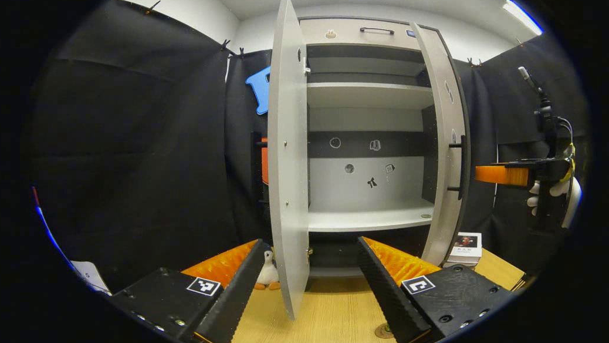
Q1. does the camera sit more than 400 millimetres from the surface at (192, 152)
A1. Yes

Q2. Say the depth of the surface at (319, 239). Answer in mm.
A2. 747 millimetres

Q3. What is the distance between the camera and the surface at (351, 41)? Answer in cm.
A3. 42.6 centimetres

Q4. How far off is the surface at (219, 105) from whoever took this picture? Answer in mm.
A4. 987 millimetres

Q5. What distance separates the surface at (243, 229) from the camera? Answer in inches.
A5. 46.7 inches

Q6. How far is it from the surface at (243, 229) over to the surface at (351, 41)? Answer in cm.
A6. 130.4 centimetres

